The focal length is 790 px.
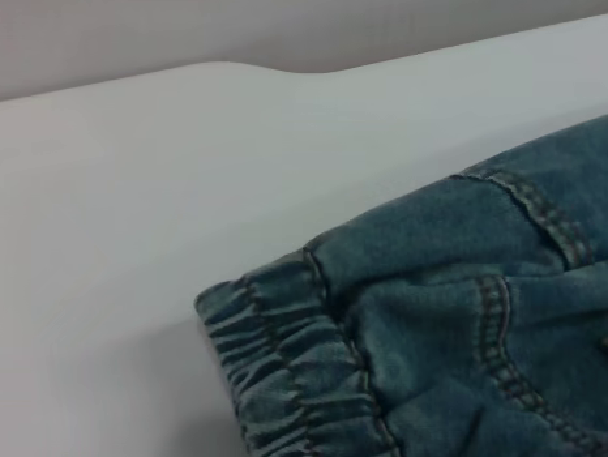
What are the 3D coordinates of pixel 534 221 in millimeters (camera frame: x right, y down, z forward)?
(83, -3, 293)

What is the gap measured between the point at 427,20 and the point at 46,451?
271 mm

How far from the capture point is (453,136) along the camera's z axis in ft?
1.10

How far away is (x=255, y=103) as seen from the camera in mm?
348

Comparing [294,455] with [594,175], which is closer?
[294,455]

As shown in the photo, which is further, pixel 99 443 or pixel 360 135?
pixel 360 135

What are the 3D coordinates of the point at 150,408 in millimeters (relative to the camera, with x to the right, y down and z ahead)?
(-50, 59, 259)

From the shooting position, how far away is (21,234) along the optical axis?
302mm

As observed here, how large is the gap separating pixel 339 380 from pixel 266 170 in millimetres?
102

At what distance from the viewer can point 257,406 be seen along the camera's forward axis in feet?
0.82

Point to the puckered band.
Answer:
(308, 426)

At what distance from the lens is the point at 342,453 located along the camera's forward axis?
241 mm

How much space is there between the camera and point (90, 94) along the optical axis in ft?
1.15

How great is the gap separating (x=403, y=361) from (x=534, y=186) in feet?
0.29

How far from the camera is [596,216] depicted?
29.8 centimetres

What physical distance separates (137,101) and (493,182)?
0.513 ft

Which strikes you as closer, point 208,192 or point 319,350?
point 319,350

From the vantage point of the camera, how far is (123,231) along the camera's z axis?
0.993ft
